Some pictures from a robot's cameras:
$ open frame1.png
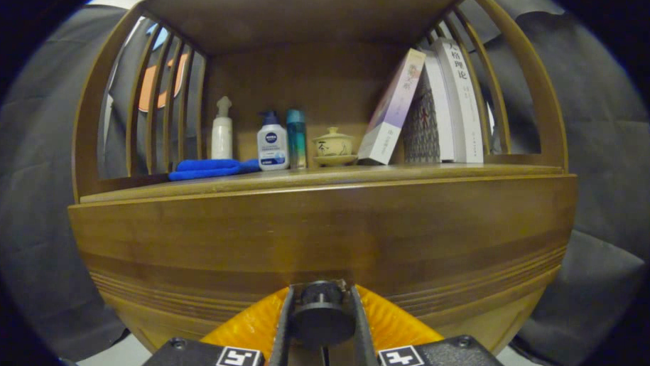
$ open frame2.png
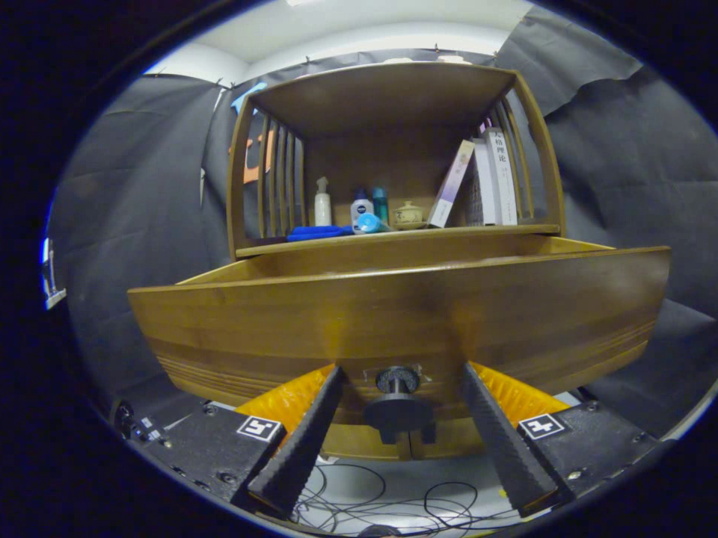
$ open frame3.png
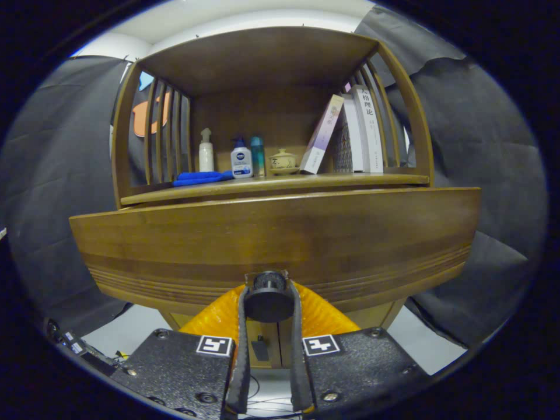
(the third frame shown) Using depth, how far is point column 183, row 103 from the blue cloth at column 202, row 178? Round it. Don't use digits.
thirty-five centimetres

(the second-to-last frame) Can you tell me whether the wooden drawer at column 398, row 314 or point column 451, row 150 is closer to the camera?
the wooden drawer at column 398, row 314

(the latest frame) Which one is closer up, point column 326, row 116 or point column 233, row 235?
point column 233, row 235

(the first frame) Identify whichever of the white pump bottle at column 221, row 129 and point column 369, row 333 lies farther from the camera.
the white pump bottle at column 221, row 129

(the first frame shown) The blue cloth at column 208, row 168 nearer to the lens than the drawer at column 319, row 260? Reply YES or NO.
NO

